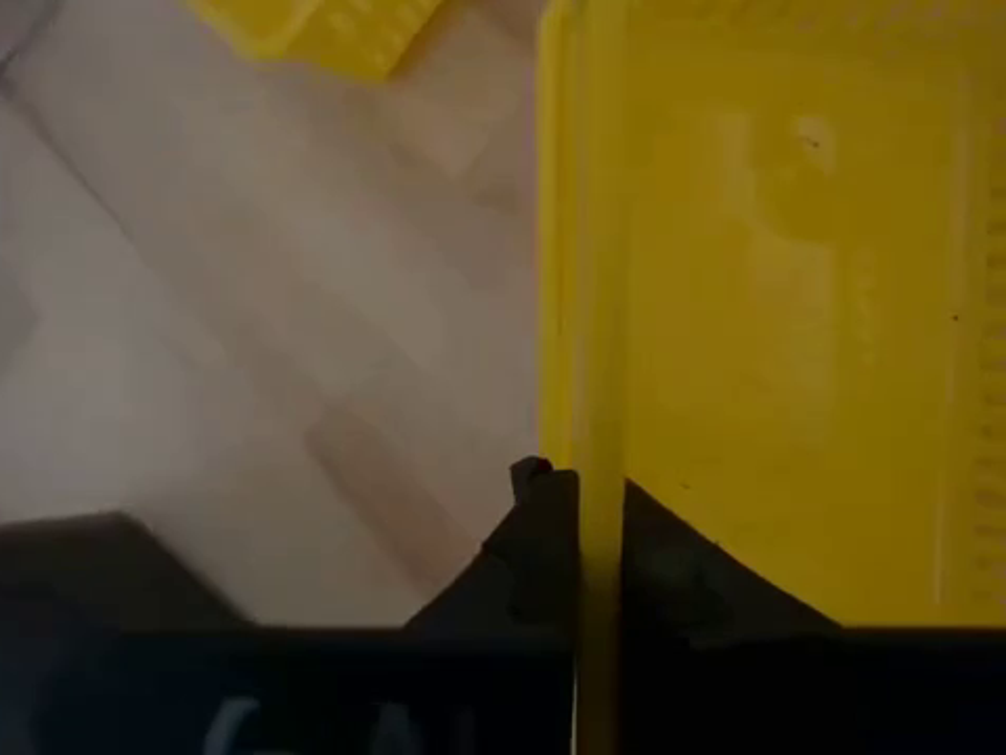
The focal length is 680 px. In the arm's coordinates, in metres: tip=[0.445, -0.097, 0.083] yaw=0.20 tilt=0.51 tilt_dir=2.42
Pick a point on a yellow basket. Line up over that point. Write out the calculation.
Yellow basket: pixel (837, 315)
Going straight down, the gripper lands at: (644, 475)
Gap right in the image ≈ 0.046 m
Gap up in the image ≈ 0.039 m
Image right, in the arm's axes = (cos(yaw), sin(yaw)) = (cos(0.20), sin(0.20)) = (0.980, 0.199)
Image up, in the arm's axes = (-sin(yaw), cos(yaw)) = (-0.199, 0.980)
Move = gap right · image right + gap up · image up = 0.046 · (0.980, 0.199) + 0.039 · (-0.199, 0.980) = (0.037, 0.047) m
Goal = tip + move = (0.445, -0.097) + (0.037, 0.047) = (0.482, -0.050) m
Distance to move = √(0.037² + 0.047²) = 0.060 m
Lined up already (within 0.02 m)? 0.060 ≥ 0.02, so no
